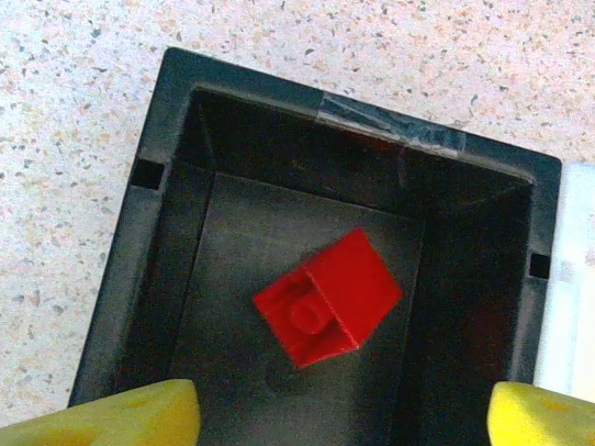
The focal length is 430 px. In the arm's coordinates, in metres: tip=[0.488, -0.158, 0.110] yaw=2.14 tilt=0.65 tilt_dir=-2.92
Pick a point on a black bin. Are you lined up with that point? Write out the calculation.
Black bin: at (150, 236)
Where the gripper would land if lowered vertically: (297, 361)
Error right in the picture ≈ -0.043 m
Error up in the picture ≈ 0.038 m
Picture right, in the arm's axes = (cos(yaw), sin(yaw)) = (cos(2.14), sin(2.14)) = (-0.539, 0.842)
Picture up, in the arm's axes = (-sin(yaw), cos(yaw)) = (-0.842, -0.539)
Move = error right × picture right + error up × picture up = -0.043 × (-0.539, 0.842) + 0.038 × (-0.842, -0.539) = (-0.009, -0.057) m
New position = tip + move = (0.488, -0.158) + (-0.009, -0.057) = (0.479, -0.215) m
Distance to move = √((-0.009)² + (-0.057)²) = 0.058 m
Lined up (within 0.02 m)? 0.058 ≥ 0.02, so no
